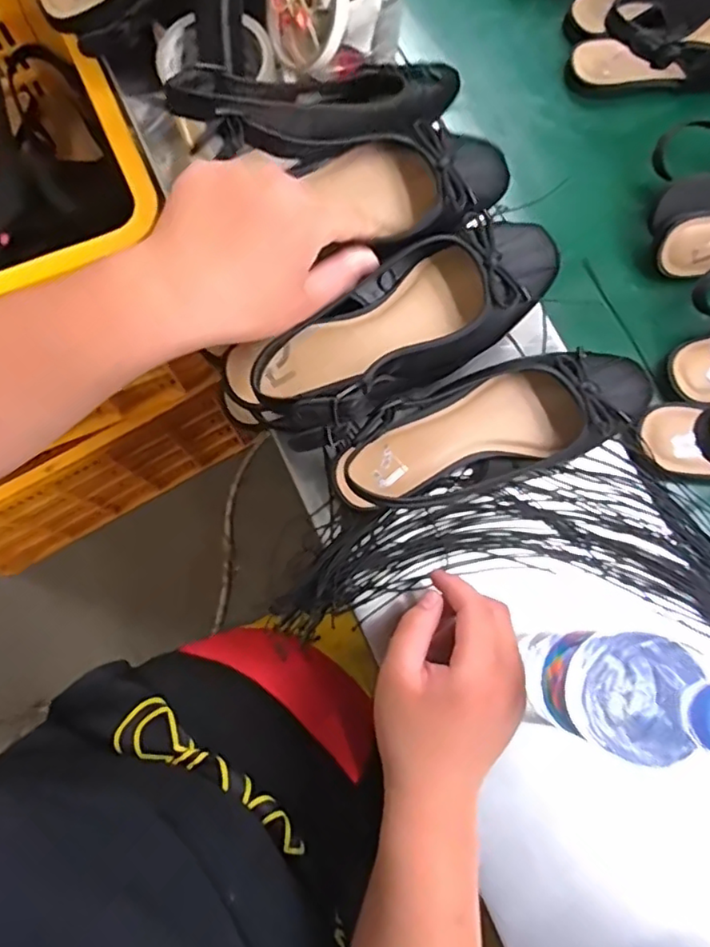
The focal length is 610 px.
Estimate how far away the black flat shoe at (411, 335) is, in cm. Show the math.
Edge pixels: (237, 421), (552, 239)
Physical span parallel to the image plane: about 23.9 cm
Span in the image = sqrt((552 - 237)^2 + (421 - 239)^2) = 364 px
Depth = focal length * physical span / span in the image = 610 * 23.9 / 364 = 40.1 cm
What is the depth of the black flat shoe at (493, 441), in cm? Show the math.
Edge pixels: (333, 467), (651, 385)
Physical span parallel to the image plane: about 24.0 cm
Span in the image = sqrt((651 - 333)^2 + (467 - 385)^2) = 328 px
Depth = focal length * physical span / span in the image = 610 * 24.0 / 328 = 44.6 cm
